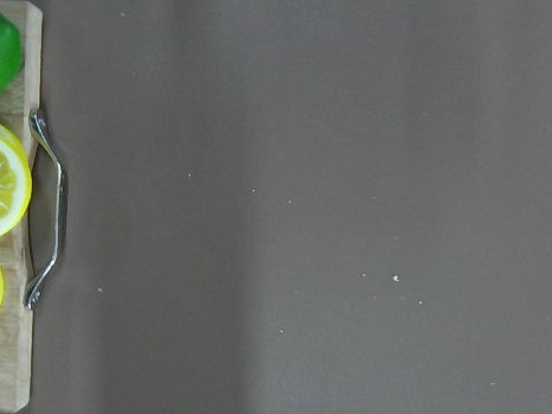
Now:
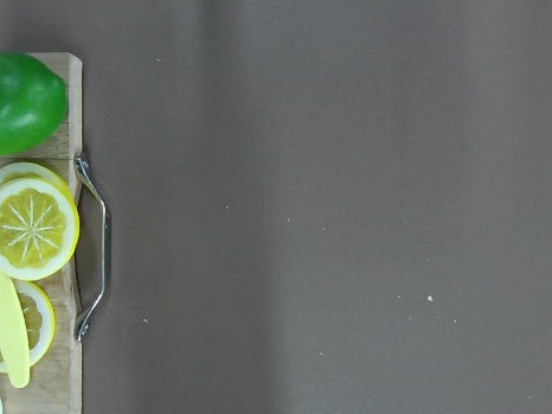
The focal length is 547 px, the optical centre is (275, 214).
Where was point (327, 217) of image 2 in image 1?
[295, 190]
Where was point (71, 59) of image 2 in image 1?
[30, 9]
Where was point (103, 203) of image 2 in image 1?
[59, 164]
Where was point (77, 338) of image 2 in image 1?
[27, 305]
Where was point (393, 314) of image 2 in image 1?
[359, 294]
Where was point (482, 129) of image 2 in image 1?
[460, 105]
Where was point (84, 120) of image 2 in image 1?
[43, 75]
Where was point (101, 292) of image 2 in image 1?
[54, 258]
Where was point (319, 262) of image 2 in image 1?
[284, 237]
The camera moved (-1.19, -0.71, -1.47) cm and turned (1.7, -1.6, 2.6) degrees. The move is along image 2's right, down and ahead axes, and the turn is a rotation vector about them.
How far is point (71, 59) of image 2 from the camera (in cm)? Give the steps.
Match in image 1: (30, 9)
Lens distortion: small
Corrected for the turn = (30, 9) rotated by (-1.7, 1.6, -2.6) degrees = (42, 40)
Parallax in x = 42 - 71 = -29 px
Pixels from centre = 42 - 275 = -233 px
Depth = (focal length × move right - pixels from centre × move ahead) / parallax = (547 × (-1.19) - (-233) × (-1.47)) / (-29) = (-650.93 - 342.51) / (-29) = -993.44 / (-29) = 34.3 cm
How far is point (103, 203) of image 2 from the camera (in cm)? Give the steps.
Match in image 1: (59, 164)
Lens distortion: small
Corrected for the turn = (59, 164) rotated by (-1.7, 1.6, -2.6) degrees = (75, 190)
Parallax in x = 75 - 103 = -28 px
Pixels from centre = 75 - 275 = -200 px
Depth = (focal length × move right - pixels from centre × move ahead) / parallax = (547 × (-1.19) - (-200) × (-1.47)) / (-28) = (-650.93 - 294) / (-28) = -944.93 / (-28) = 33.7 cm
